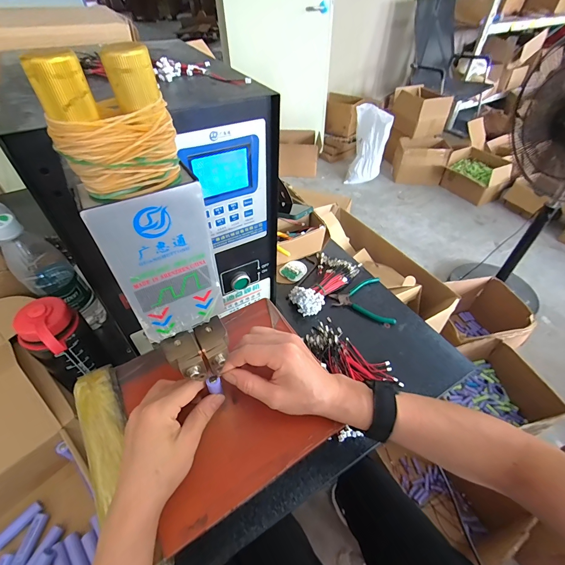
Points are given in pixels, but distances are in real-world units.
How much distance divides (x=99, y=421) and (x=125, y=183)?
0.884 feet

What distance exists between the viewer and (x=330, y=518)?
3.257 feet

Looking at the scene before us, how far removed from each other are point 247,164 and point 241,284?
0.172 m

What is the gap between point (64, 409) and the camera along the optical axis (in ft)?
1.242

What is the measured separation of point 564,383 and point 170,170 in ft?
6.274

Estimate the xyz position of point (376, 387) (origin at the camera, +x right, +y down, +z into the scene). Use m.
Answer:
(0.097, 0.108, 0.311)

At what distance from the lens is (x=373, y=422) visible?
1.002 ft

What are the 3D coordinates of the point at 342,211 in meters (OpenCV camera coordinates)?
(0.290, -0.340, 1.458)

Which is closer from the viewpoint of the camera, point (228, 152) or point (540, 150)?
point (228, 152)

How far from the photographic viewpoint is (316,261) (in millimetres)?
690

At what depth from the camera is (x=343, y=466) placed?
0.403 metres

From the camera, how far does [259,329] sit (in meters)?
0.332

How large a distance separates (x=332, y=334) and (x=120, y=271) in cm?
41.2

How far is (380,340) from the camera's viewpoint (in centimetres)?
54.7

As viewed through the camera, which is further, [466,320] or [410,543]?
[466,320]

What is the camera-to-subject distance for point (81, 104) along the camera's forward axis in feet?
0.470

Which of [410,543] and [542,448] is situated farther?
[410,543]

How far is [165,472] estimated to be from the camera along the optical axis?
25.1 cm

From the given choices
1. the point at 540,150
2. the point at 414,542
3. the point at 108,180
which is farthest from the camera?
the point at 540,150

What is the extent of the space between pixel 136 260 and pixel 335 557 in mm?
1159

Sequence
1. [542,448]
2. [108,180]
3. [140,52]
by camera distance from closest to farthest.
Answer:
[140,52], [108,180], [542,448]

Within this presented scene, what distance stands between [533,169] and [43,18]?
1.528 m

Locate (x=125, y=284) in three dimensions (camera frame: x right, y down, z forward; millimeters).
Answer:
(-105, 1, 203)
